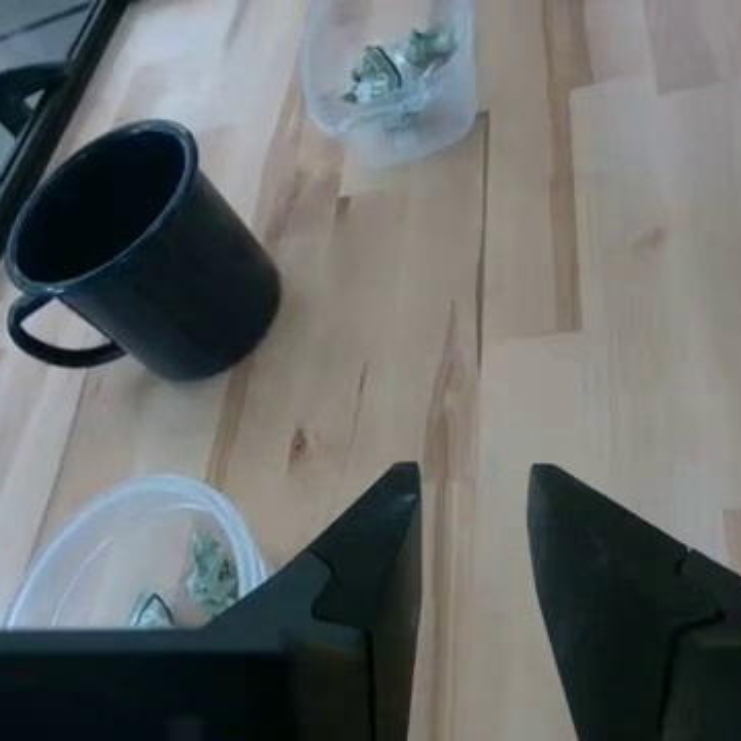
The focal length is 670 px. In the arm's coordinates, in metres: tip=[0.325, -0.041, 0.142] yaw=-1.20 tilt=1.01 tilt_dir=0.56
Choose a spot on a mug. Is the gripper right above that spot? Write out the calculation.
Mug: at (145, 248)
Going straight down, the gripper lands at: (573, 676)
Gap right in the picture ≈ -0.142 m
Gap up in the picture ≈ 0.155 m
Picture right, in the arm's axes = (cos(yaw), sin(yaw)) = (cos(-1.20), sin(-1.20)) = (0.362, -0.932)
Picture up, in the arm's axes = (-sin(yaw), cos(yaw)) = (0.932, 0.362)
Move = gap right · picture right + gap up · picture up = -0.142 · (0.362, -0.932) + 0.155 · (0.932, 0.362) = (0.093, 0.188) m
Target = tip + move = (0.325, -0.041) + (0.093, 0.188) = (0.418, 0.147) m
Distance to move = √(0.093² + 0.188²) = 0.210 m
Lined up (within 0.02 m)? 0.210 ≥ 0.02, so no
